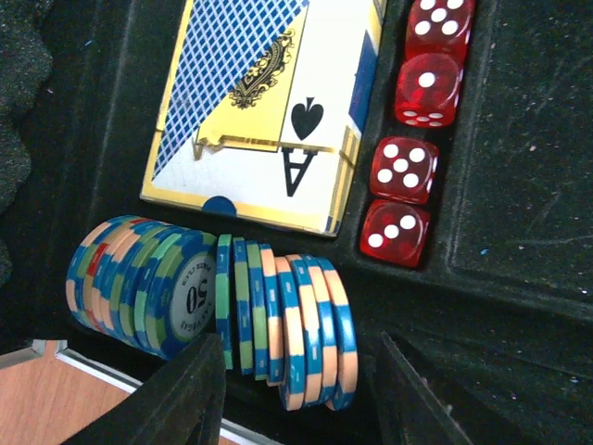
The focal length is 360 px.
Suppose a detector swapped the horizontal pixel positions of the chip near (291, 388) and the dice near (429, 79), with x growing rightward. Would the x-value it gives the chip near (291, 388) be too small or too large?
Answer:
too large
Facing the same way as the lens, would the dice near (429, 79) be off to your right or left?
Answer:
right
